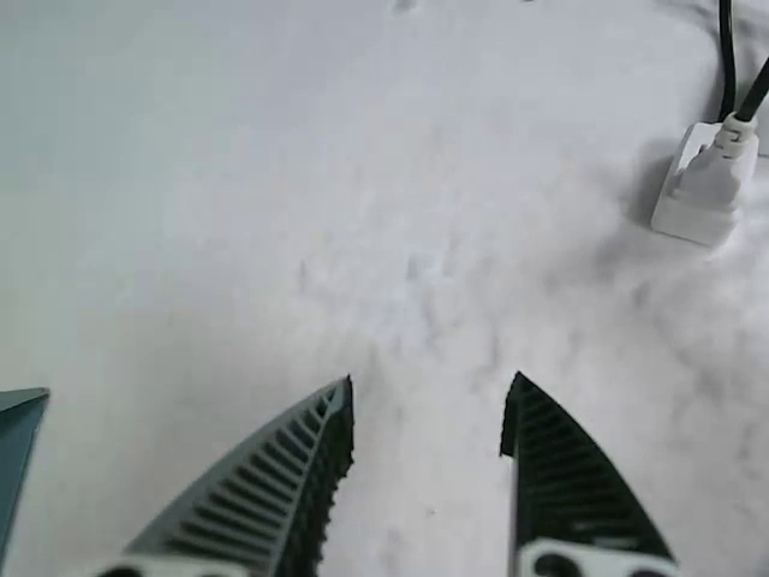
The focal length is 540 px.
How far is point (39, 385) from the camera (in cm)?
24.2
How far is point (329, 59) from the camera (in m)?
0.319
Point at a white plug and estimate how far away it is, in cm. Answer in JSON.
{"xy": [711, 171], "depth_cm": 19.7}
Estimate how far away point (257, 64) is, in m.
0.327
